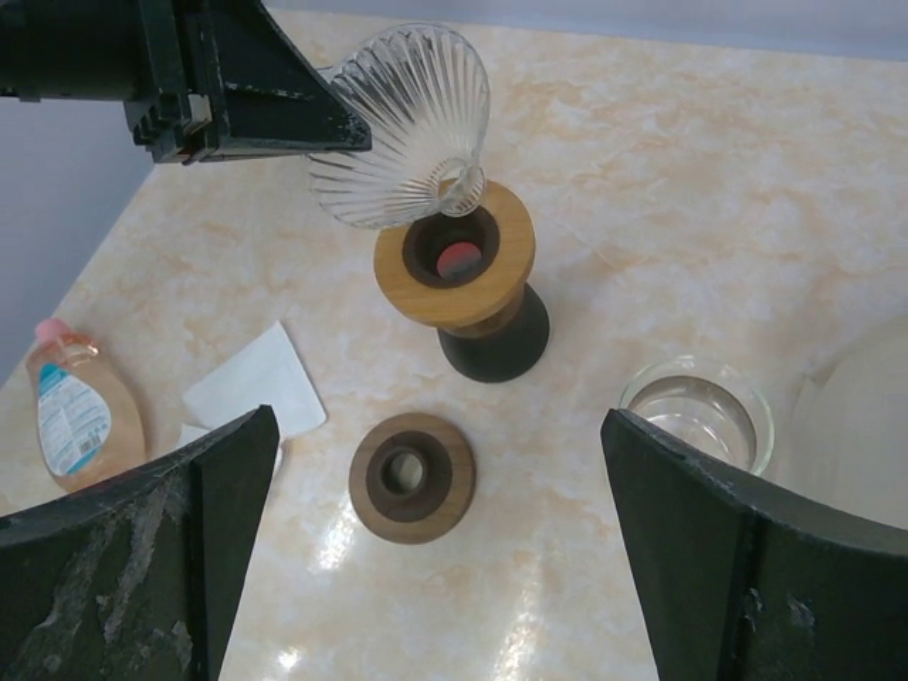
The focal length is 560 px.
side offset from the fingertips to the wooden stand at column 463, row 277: Right by 1.0 centimeters.
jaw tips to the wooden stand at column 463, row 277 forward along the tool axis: 15.8 centimeters.
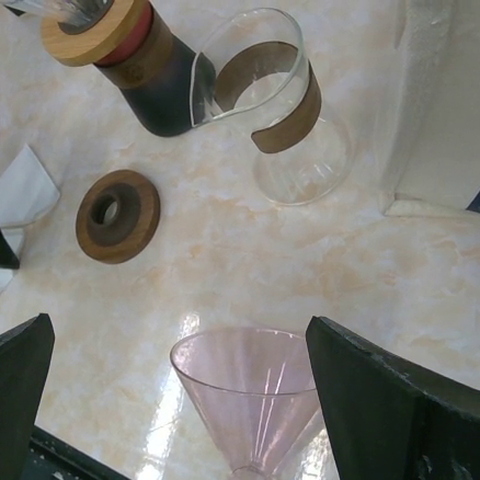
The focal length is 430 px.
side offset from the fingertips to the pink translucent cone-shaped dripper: Right by 5.1 centimeters.
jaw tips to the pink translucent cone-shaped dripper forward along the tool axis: 5.8 centimeters.
